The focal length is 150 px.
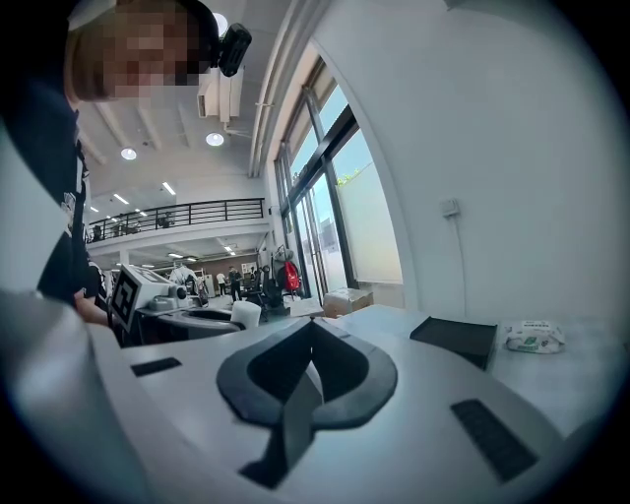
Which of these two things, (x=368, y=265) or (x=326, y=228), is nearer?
(x=368, y=265)

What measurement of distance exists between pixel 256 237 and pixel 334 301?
14.351ft

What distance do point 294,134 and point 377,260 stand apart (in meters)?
3.606

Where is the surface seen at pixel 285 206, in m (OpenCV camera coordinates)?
(-0.738, -1.072, 3.695)

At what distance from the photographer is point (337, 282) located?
86.69 inches

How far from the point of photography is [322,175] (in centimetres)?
220.2

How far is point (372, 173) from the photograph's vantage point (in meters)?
1.372

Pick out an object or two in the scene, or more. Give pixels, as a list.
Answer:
- black box [454,339]

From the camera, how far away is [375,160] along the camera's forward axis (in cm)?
92.9

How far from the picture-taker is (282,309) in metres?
3.154

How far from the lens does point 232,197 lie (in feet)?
14.721

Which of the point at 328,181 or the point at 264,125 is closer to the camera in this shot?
the point at 328,181

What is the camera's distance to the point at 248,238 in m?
4.979

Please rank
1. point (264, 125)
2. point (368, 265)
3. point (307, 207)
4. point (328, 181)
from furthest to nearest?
point (264, 125) > point (307, 207) > point (328, 181) > point (368, 265)

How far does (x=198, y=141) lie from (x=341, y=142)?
483.7cm

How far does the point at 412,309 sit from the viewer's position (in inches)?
32.17

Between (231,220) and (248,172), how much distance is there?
1.798 meters

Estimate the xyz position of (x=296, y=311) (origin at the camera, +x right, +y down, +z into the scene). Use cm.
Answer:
(-15.6, 55.1, 122.4)
